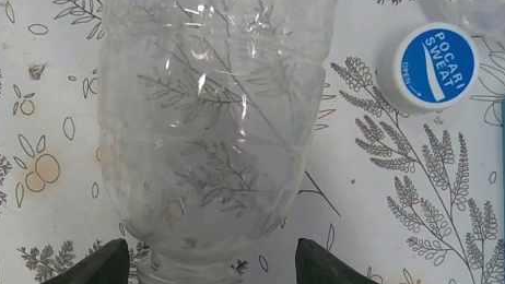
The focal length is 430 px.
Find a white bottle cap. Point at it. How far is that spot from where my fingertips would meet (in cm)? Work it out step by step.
Where the fingertips would meet: pixel (211, 249), depth ≈ 14.9 cm
White bottle cap: pixel (427, 71), depth ≈ 14.3 cm
Ahead = object depth - fingertip depth = 14.3 - 14.9 = -0.6 cm
Right of the fingertips ≈ 7.3 cm
Down from the fingertips ≈ -6.0 cm
Distance = sqrt(ahead^2 + right^2 + down^2) = sqrt((-0.6)^2 + 7.3^2 + (-6.0)^2) = 9.5 cm
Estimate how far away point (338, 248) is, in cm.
16.7
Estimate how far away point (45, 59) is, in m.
0.16
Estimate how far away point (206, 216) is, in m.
0.11
